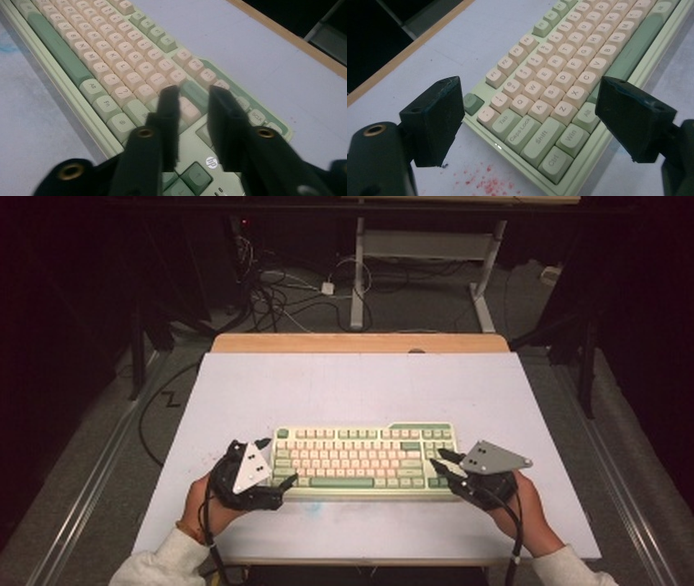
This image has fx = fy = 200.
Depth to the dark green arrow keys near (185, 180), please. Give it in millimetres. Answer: 150 mm.
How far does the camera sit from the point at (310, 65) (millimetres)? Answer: 347 mm.
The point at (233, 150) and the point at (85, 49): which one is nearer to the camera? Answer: The point at (233, 150).
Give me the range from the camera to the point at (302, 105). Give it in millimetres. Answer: 276 mm.
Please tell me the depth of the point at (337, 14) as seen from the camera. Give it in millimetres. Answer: 1239 mm.
